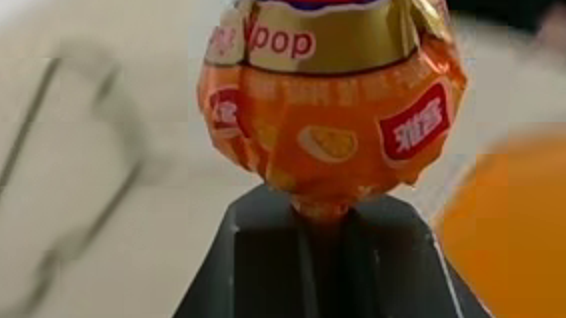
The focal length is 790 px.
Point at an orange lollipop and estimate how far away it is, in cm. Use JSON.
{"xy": [331, 87], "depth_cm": 7.5}
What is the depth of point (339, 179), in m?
0.08
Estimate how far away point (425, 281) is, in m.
0.07
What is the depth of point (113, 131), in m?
0.54
